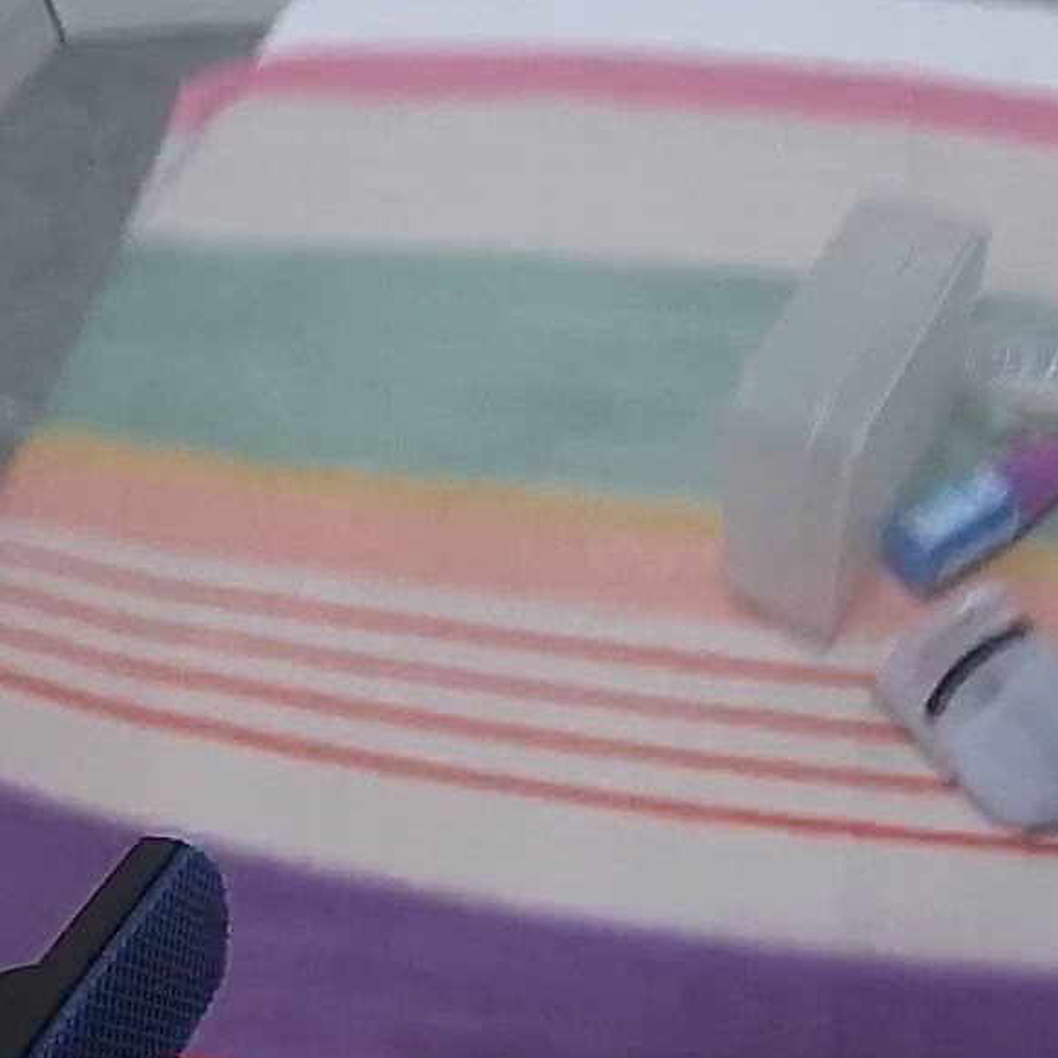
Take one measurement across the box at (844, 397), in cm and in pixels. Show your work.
True span: about 10.0 cm
Edge pixels: (739, 601), (940, 212)
Span in the image = sqrt((940 - 739)^2 + (601 - 212)^2) = 438 px
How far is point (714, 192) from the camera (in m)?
0.353
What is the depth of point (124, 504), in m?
0.291
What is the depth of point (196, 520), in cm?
28.8
